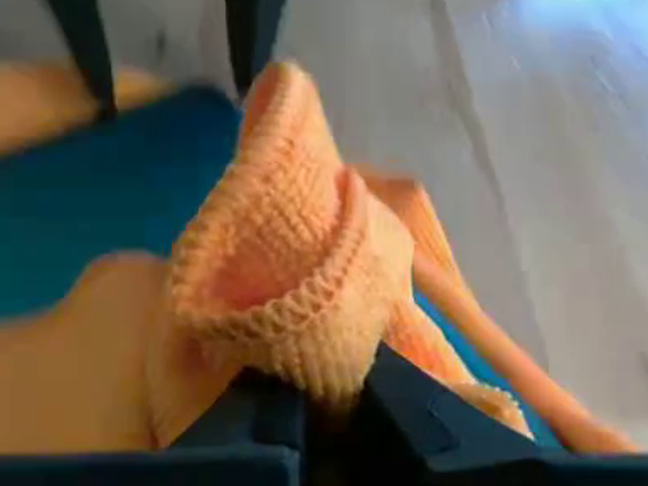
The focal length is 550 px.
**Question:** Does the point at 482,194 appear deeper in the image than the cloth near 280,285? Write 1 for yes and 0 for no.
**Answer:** 1

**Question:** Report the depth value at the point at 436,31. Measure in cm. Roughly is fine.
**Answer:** 23 cm

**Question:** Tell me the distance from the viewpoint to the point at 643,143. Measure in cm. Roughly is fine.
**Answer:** 22 cm

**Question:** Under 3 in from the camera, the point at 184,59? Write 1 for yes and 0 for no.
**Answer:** 0

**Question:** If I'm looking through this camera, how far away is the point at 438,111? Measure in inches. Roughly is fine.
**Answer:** 8 in

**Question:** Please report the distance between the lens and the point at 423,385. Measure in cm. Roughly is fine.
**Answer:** 8 cm

